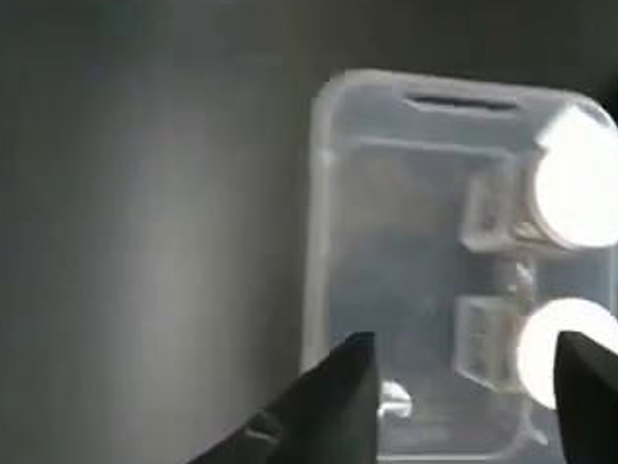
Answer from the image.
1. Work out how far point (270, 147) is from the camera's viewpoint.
35 centimeters
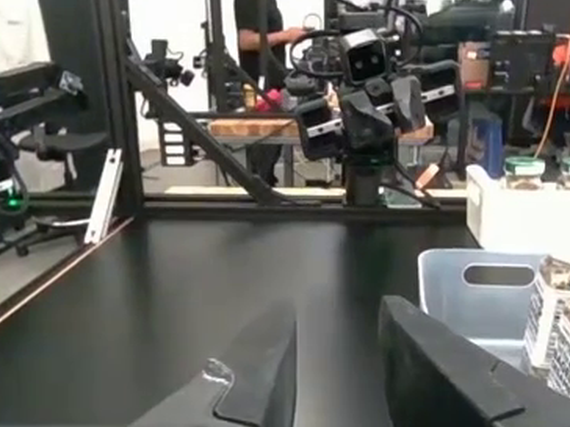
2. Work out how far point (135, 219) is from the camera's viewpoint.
79 centimeters
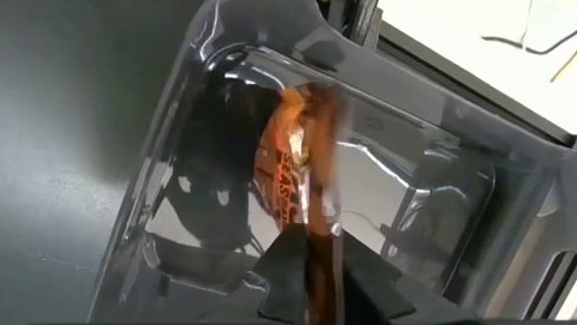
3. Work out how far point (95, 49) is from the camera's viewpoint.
21 centimeters
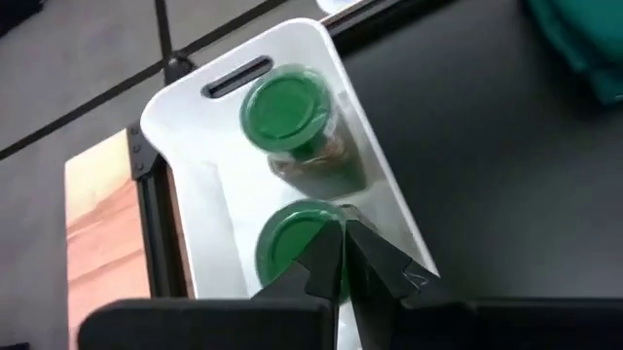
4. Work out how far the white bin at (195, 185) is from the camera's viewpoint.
24 centimeters
